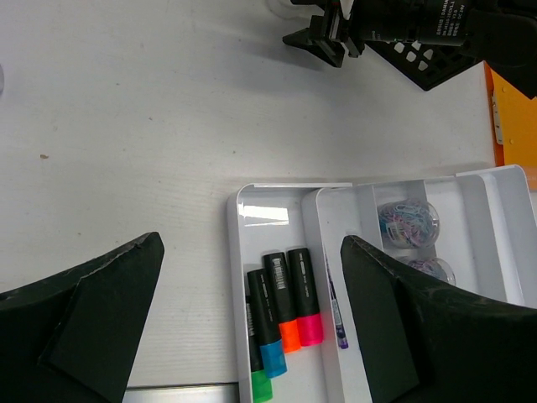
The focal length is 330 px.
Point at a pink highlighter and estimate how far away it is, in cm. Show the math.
Position in the image: (300, 270)
Endpoints: (297, 250), (313, 345)
Span in the image = sqrt((313 - 297)^2 + (345 - 250)^2) = 96 px
True span: about 10.3 cm
Distance = focal length * true span / span in the image = 330 * 10.3 / 96 = 35.4 cm
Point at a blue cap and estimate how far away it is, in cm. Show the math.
Position in the image: (273, 356)
Endpoints: (271, 344), (277, 375)
Span in the image = sqrt((277 - 271)^2 + (375 - 344)^2) = 32 px
True span: about 3.0 cm
Distance = focal length * true span / span in the image = 330 * 3.0 / 32 = 30.9 cm
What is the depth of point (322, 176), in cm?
40.3
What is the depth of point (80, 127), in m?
0.32
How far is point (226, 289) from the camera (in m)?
0.35
